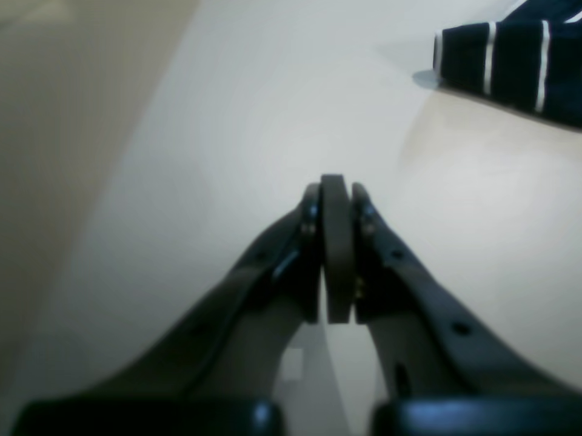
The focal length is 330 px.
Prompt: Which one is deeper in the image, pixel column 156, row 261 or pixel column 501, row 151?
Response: pixel column 156, row 261

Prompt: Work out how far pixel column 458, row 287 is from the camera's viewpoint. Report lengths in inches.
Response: 6

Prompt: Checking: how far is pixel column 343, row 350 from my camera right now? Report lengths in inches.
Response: 7

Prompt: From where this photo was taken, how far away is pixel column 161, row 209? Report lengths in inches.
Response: 9

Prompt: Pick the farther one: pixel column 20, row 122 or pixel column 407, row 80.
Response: pixel column 20, row 122

